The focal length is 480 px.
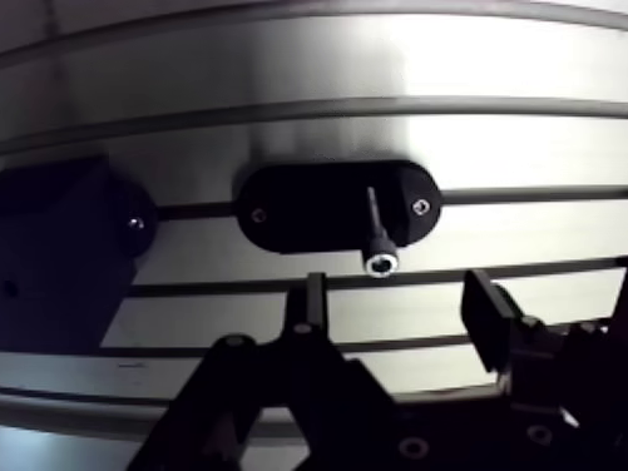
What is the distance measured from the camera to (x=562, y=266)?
0.274m

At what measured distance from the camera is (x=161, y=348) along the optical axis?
305mm

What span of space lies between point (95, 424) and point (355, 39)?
33.3cm

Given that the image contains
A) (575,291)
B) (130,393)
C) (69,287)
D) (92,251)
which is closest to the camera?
(69,287)

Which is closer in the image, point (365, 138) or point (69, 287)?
point (69, 287)

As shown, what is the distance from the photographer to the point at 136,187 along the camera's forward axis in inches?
9.55

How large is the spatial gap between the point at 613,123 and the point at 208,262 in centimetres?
24.2

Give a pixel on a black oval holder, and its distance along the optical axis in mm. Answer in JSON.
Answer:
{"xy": [335, 207], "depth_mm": 229}

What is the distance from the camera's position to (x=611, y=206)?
248mm

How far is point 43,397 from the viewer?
33.1 centimetres

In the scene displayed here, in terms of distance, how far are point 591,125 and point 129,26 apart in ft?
0.807

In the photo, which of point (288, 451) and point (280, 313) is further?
point (288, 451)

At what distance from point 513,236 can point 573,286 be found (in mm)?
64

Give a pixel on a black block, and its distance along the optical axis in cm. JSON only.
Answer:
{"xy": [26, 263], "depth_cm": 18.6}

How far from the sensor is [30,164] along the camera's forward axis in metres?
0.237

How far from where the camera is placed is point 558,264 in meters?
0.274

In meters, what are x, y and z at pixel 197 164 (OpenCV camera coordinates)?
(-0.059, -0.036, 0.238)

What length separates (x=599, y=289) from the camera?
0.276m

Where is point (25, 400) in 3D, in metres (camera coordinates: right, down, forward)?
(-0.242, 0.138, 0.334)
